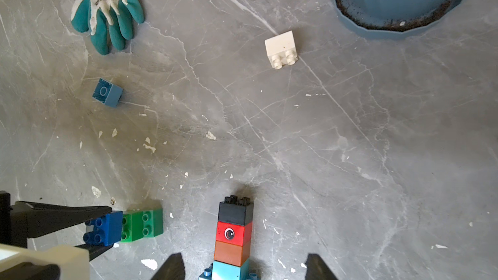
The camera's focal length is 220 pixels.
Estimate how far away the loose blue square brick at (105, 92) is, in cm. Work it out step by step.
True span ≈ 4.2 cm
Endpoints: (95, 87), (119, 99)
Span in the image = √((119 - 95)² + (99 - 87)²) = 27 px
Distance from the camera = focal length · true span / span in the image = 220 · 4.2 / 27 = 34.2 cm
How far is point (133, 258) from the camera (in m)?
0.31
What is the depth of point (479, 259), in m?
0.20
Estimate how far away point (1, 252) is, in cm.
13.2
